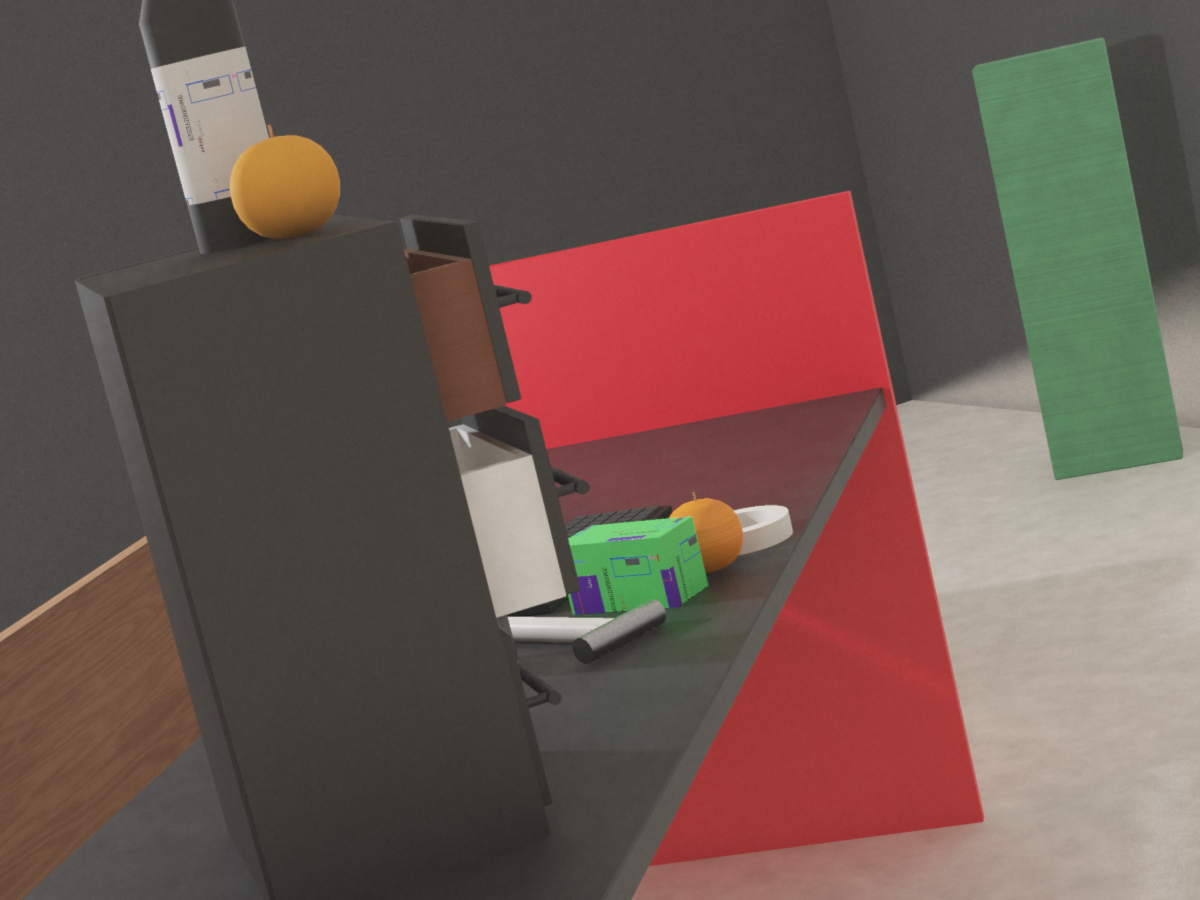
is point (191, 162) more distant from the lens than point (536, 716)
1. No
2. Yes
1. No
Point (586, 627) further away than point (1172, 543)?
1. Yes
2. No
2. No
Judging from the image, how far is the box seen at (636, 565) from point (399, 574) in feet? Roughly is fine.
2 ft
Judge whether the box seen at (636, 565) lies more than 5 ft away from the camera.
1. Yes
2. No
1. Yes
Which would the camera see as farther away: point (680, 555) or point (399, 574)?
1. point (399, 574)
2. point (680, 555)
2. point (680, 555)
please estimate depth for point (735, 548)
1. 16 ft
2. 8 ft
2. 8 ft
